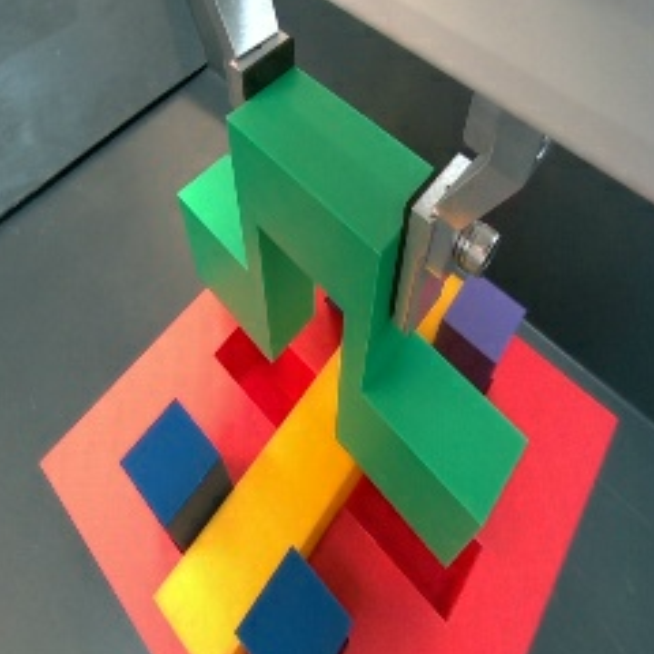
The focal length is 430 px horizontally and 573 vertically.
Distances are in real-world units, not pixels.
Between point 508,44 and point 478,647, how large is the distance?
0.20 meters

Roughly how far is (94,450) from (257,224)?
0.15m

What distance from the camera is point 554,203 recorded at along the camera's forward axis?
0.918 feet

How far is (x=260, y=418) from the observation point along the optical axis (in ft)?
0.79

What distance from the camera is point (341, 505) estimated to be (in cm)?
22.3

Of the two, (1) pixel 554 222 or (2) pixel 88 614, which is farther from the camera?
(1) pixel 554 222

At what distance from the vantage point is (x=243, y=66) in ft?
0.44

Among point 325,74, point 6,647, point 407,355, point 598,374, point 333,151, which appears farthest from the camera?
point 325,74

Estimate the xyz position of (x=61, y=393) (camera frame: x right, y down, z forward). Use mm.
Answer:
(-193, 36, 300)

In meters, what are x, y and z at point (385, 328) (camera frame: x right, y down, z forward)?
(0.019, 0.000, 0.141)

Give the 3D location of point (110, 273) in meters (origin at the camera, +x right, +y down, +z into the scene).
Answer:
(-0.180, -0.033, 0.345)

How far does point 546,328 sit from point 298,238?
0.26m

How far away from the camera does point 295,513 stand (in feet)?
0.63

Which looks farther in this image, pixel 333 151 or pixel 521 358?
pixel 521 358

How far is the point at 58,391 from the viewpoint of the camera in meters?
0.30

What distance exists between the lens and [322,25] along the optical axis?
0.33 m

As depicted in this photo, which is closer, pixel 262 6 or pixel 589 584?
pixel 262 6

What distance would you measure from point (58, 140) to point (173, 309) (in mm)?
183

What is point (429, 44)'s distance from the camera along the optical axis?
7.6 centimetres

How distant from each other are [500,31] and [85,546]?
0.968 ft

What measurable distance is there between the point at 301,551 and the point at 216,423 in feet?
0.26

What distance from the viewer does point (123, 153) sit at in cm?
40.4

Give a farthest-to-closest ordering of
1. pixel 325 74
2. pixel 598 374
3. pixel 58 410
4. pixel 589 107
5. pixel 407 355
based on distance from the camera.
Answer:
pixel 325 74, pixel 598 374, pixel 58 410, pixel 407 355, pixel 589 107
